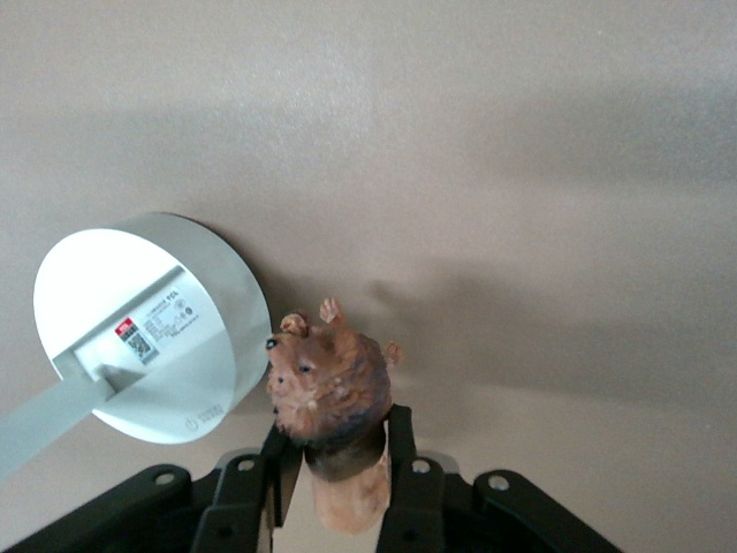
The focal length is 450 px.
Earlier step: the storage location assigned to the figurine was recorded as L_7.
- How much farther into the scene does point (x=523, y=334) lie than the point seen at (x=332, y=398)? Report lengths in cm.
- 8.2 cm
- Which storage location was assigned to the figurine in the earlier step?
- The figurine was assigned to storage location L_7.
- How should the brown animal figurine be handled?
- It should be held gently around its body, so that the small protruding parts are not damaged.
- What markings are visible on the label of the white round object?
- A QR code, a red patch and small printed text.
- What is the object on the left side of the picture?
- It is a white, round, drum-shaped device with a label and a pale strip attached to it.
